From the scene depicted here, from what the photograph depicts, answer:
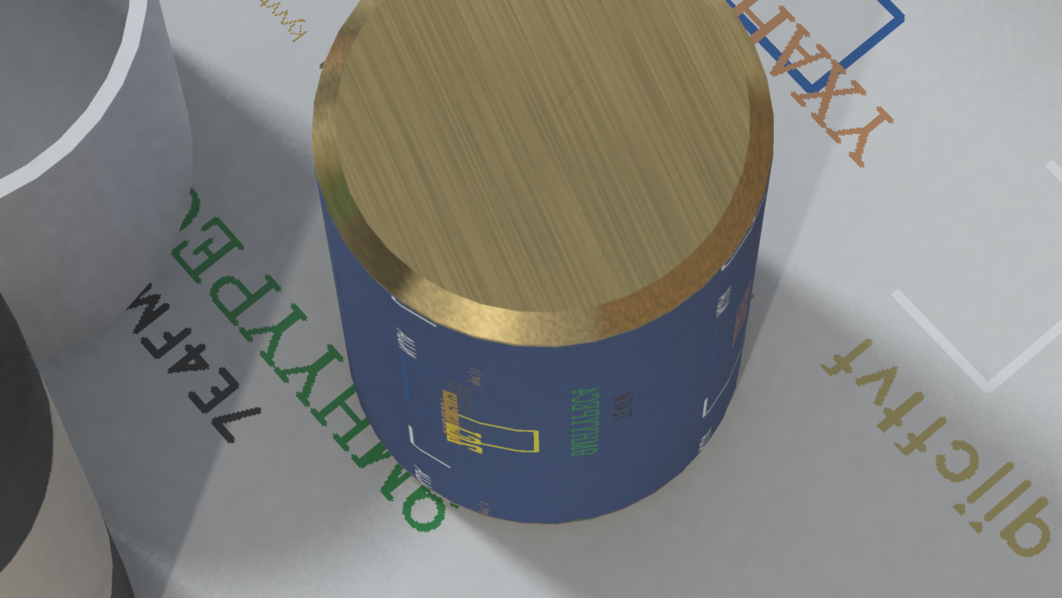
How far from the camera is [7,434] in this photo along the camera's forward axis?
1.654 feet

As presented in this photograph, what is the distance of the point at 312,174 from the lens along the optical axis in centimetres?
67.1

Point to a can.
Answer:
(543, 238)

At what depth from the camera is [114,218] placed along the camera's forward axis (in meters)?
0.63

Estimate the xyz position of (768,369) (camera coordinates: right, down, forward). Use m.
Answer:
(0.045, 0.013, 0.658)

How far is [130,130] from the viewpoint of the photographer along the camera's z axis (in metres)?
0.61

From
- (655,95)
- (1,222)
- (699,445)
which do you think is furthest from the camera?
(699,445)

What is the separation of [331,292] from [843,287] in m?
0.10

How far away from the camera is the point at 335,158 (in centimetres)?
55.4

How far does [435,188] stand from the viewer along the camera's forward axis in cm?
55.2

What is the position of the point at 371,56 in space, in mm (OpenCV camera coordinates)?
(-26, -39, 560)

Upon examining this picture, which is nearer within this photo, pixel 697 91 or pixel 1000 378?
pixel 697 91

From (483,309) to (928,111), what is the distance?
6.24 inches

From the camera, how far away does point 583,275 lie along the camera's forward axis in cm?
54.7

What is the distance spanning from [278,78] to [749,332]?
0.10m

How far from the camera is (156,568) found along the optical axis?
0.65 metres

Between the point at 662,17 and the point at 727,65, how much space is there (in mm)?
13

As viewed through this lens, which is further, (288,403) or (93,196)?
(288,403)
